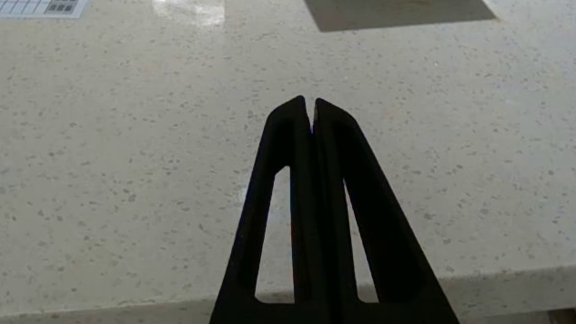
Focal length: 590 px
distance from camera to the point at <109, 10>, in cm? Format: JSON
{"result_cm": 45.3}
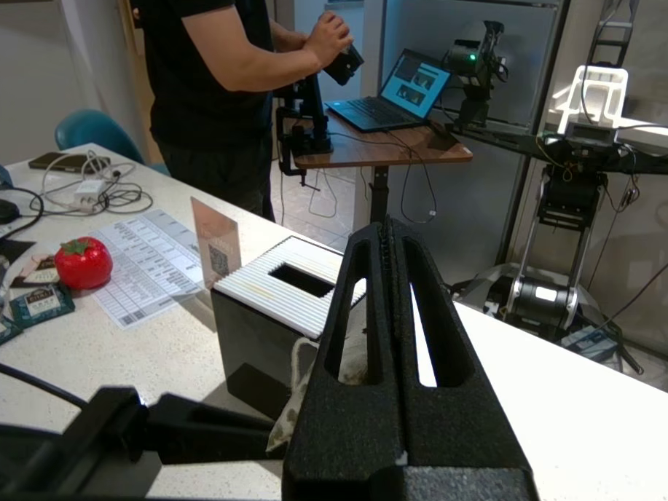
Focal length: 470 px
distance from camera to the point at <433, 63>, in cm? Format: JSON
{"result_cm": 148.5}
